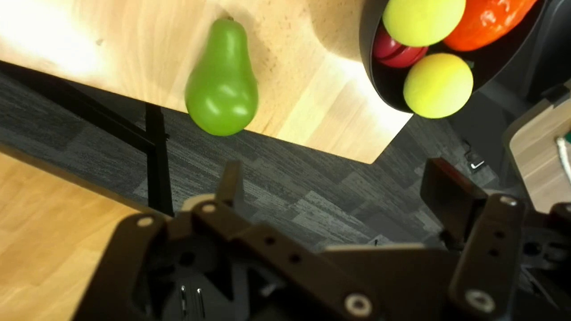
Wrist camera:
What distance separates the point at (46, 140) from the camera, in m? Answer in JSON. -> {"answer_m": 1.216}
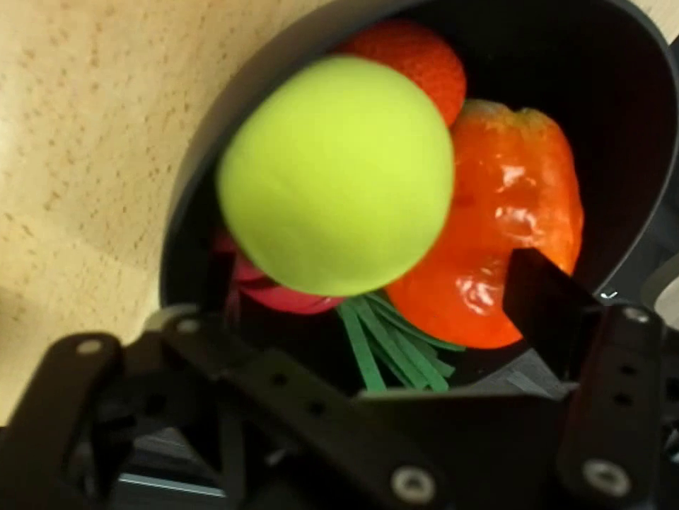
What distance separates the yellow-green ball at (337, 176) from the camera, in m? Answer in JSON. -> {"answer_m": 0.132}
